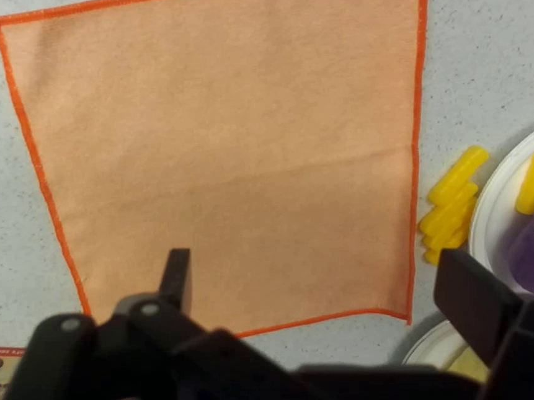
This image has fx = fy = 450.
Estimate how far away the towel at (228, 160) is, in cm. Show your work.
Physical size: about 28.3 cm
Opposite edges: (31, 160), (417, 160)
Apparent size = 417 - 31 = 386 px
Distance = focal length * physical size / apparent size = 450 * 28.3 / 386 = 33.0 cm
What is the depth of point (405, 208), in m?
0.36
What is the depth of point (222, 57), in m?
0.30
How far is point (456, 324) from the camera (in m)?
0.15
